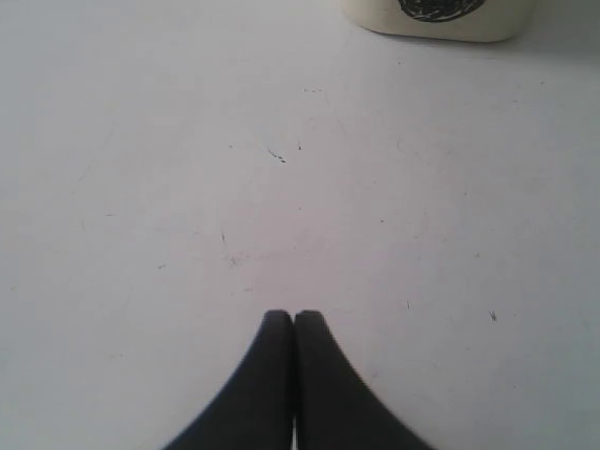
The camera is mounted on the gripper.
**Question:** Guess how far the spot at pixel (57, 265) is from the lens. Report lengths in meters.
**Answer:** Its depth is about 0.249 meters.

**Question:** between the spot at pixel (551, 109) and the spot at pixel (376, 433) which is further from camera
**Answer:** The spot at pixel (551, 109) is further.

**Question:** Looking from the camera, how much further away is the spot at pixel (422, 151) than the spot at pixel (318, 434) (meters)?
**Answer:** My estimate is 0.253 meters.

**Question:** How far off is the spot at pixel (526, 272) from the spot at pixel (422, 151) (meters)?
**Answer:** Estimated: 0.096 meters.

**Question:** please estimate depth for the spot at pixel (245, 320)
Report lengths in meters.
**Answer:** It's 0.239 meters away.

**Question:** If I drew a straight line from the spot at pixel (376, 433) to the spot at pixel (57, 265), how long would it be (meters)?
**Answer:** The distance is about 0.219 meters.

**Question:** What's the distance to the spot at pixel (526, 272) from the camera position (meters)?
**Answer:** That's 0.271 meters.

